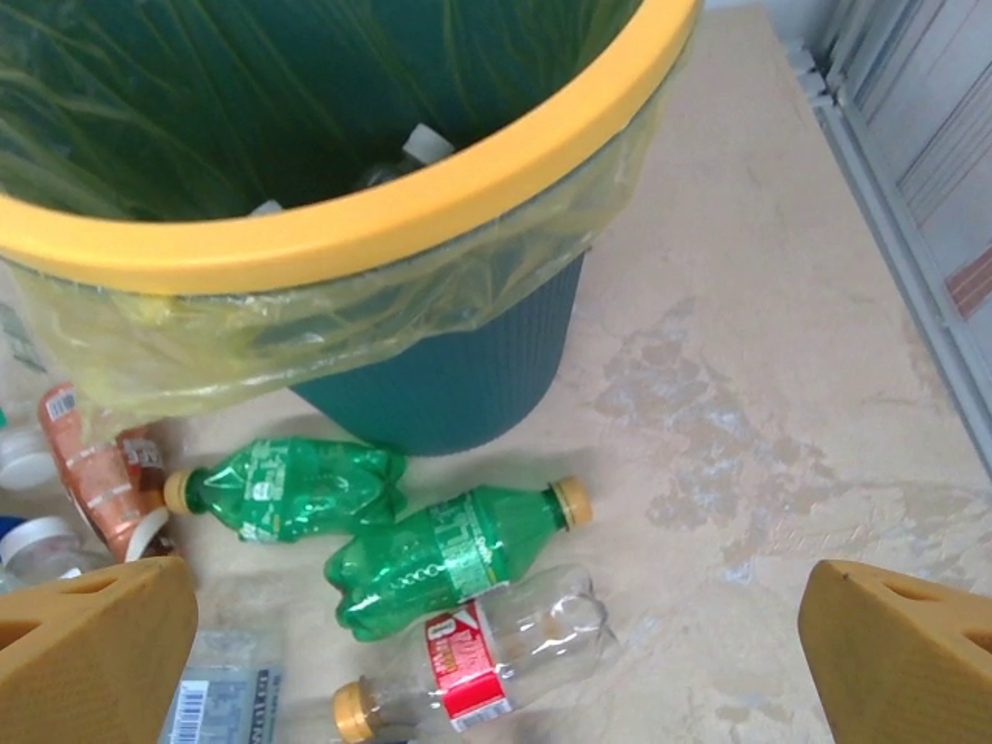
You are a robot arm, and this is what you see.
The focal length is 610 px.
1. Give your best guess for how wide the bottle near 476,541 is.
6 cm
2. Quick one: the white cap near 425,146 or the bottle near 476,541, which is farther out from the camera?
The white cap
3. What distance separates the bin from the camera?
19 cm
4. Estimate the actual length of the bottle near 476,541.
15 cm
